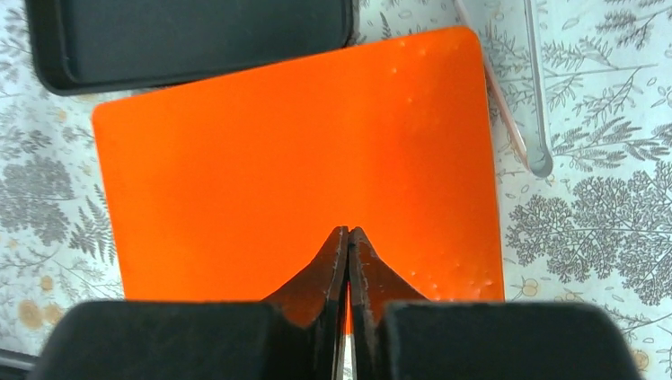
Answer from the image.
the spot at (24, 176) vs the spot at (648, 246) depth delta	18.7 cm
larger camera distance the spot at (98, 63) or the spot at (453, 296)	the spot at (98, 63)
true distance the spot at (24, 176) to the spot at (648, 246)	63.1 cm
camera proximity the spot at (464, 48) vs the spot at (588, 197)	the spot at (464, 48)
distance from the spot at (98, 63) to the spot at (453, 296)	41.5 cm
distance from camera to the spot at (495, 135)	30.2 cm
